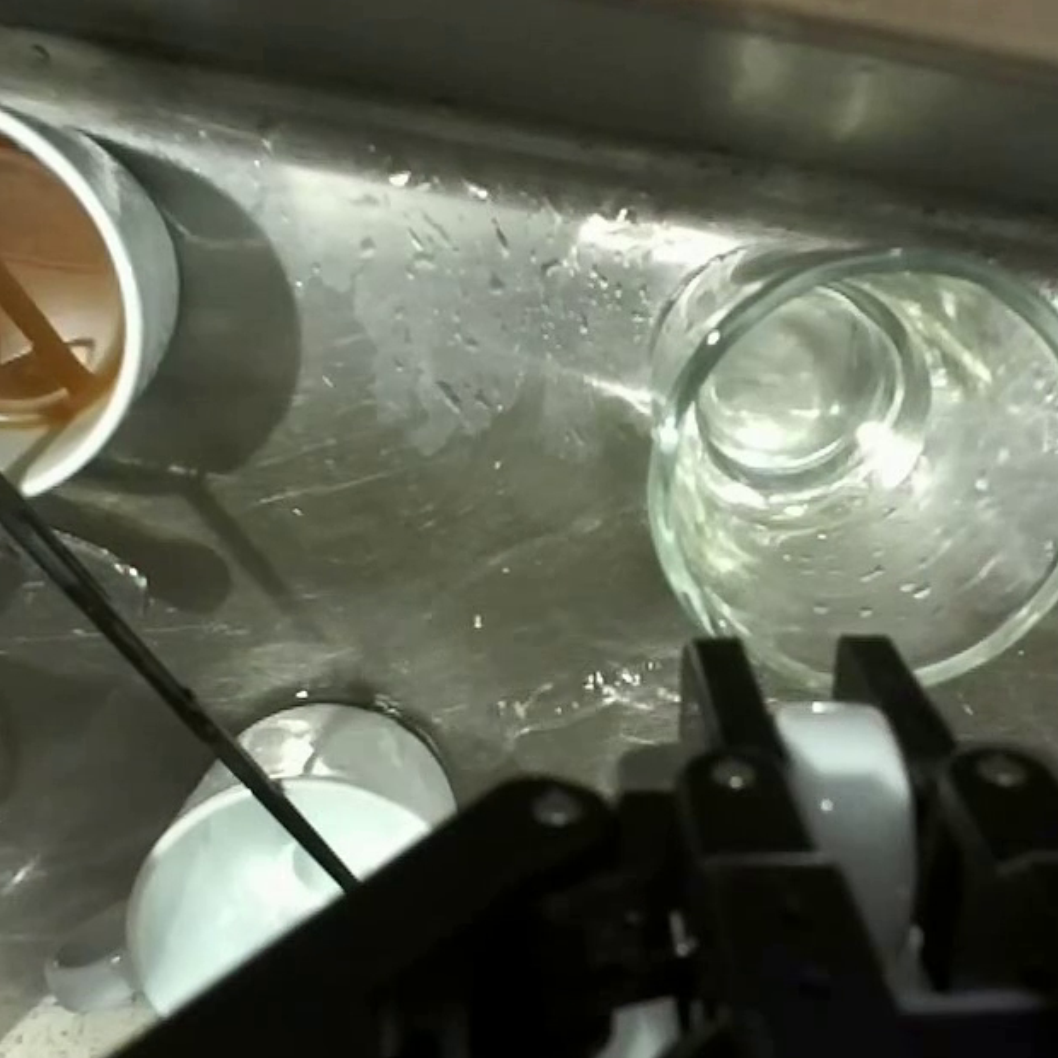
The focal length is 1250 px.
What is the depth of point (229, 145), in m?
0.32
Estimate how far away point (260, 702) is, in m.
0.37
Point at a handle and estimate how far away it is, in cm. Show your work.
Pixel: (86, 970)
Endpoints: (83, 926), (94, 1011)
Span in pixels = sqrt((94 - 83)^2 + (1011 - 926)^2) = 86 px
Real span: about 2.3 cm
Depth = focal length * real span / span in pixels = 1250 * 2.3 / 86 = 33.4 cm
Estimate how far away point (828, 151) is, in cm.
28.9
